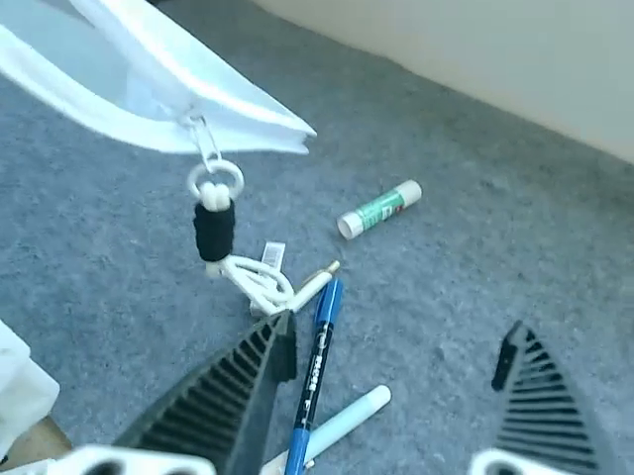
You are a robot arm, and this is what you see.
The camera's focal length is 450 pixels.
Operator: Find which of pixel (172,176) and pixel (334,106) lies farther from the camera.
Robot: pixel (334,106)
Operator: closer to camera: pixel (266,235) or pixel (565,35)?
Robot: pixel (266,235)
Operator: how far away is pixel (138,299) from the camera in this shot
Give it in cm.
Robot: 35.2
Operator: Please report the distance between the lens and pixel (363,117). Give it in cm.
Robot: 51.1
